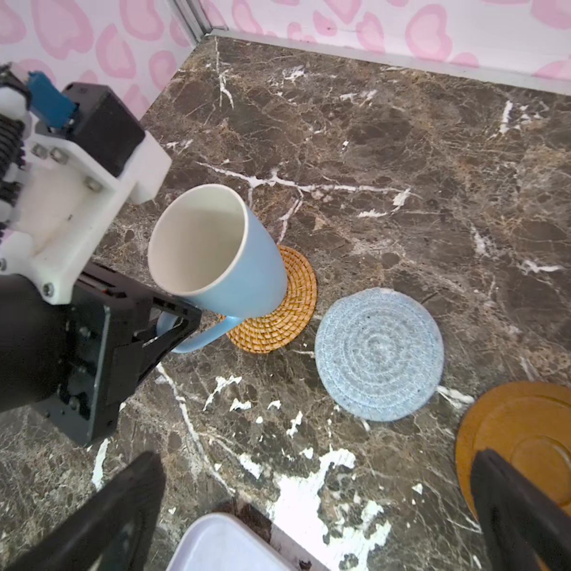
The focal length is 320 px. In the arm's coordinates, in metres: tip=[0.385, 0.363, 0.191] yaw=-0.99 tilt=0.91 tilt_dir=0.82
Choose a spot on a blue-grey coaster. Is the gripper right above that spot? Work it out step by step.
Blue-grey coaster: at (379, 348)
Where the gripper would land: (377, 446)
Error right in the image ≈ 0.008 m
Error up in the image ≈ 0.071 m
Image right, in the arm's axes = (cos(yaw), sin(yaw)) = (cos(-0.99), sin(-0.99)) = (0.549, -0.836)
Image up, in the arm's axes = (-sin(yaw), cos(yaw)) = (0.836, 0.549)
Move = error right × image right + error up × image up = 0.008 × (0.549, -0.836) + 0.071 × (0.836, 0.549) = (0.064, 0.032) m
Goal = tip + move = (0.385, 0.363) + (0.064, 0.032) = (0.449, 0.395) m
Length of the move = √(0.064² + 0.032²) = 0.072 m
Lined up (within 0.02 m)? 0.072 ≥ 0.02, so no
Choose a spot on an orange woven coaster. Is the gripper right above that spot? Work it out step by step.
Orange woven coaster: at (261, 334)
Where the gripper would land: (377, 446)
Error right in the image ≈ -0.101 m
Error up in the image ≈ 0.091 m
Image right, in the arm's axes = (cos(yaw), sin(yaw)) = (cos(-0.99), sin(-0.99)) = (0.549, -0.836)
Image up, in the arm's axes = (-sin(yaw), cos(yaw)) = (0.836, 0.549)
Move = error right × image right + error up × image up = -0.101 × (0.549, -0.836) + 0.091 × (0.836, 0.549) = (0.021, 0.134) m
Goal = tip + move = (0.385, 0.363) + (0.021, 0.134) = (0.406, 0.497) m
Length of the move = √(0.021² + 0.134²) = 0.136 m
Lined up (within 0.02 m)? 0.136 ≥ 0.02, so no
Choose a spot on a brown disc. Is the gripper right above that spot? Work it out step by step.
Brown disc: at (550, 431)
Where the gripper would land: (377, 446)
Error right in the image ≈ 0.119 m
Error up in the image ≈ 0.009 m
Image right, in the arm's axes = (cos(yaw), sin(yaw)) = (cos(-0.99), sin(-0.99)) = (0.549, -0.836)
Image up, in the arm's axes = (-sin(yaw), cos(yaw)) = (0.836, 0.549)
Move = error right × image right + error up × image up = 0.119 × (0.549, -0.836) + 0.009 × (0.836, 0.549) = (0.073, -0.095) m
Goal = tip + move = (0.385, 0.363) + (0.073, -0.095) = (0.458, 0.268) m
Length of the move = √(0.073² + (-0.095)²) = 0.120 m
Lined up (within 0.02 m)? 0.120 ≥ 0.02, so no
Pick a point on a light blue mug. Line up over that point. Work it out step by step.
Light blue mug: at (239, 270)
Where the gripper would land: (377, 446)
Error right in the image ≈ -0.074 m
Error up in the image ≈ 0.106 m
Image right, in the arm's axes = (cos(yaw), sin(yaw)) = (cos(-0.99), sin(-0.99)) = (0.549, -0.836)
Image up, in the arm's axes = (-sin(yaw), cos(yaw)) = (0.836, 0.549)
Move = error right × image right + error up × image up = -0.074 × (0.549, -0.836) + 0.106 × (0.836, 0.549) = (0.048, 0.120) m
Goal = tip + move = (0.385, 0.363) + (0.048, 0.120) = (0.433, 0.483) m
Length of the move = √(0.048² + 0.120²) = 0.129 m
Lined up before the move (within 0.02 m)? 0.129 ≥ 0.02, so no
